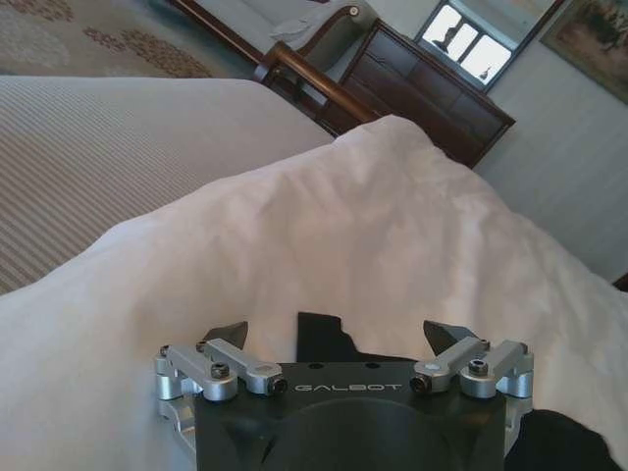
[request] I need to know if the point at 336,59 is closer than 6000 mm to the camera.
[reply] Yes.
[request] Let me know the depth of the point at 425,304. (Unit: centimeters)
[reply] 41.4 cm.
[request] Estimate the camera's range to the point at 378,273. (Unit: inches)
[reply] 15.8 in.
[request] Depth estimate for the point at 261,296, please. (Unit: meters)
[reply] 0.235 m.
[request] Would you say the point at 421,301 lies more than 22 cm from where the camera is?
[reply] Yes.
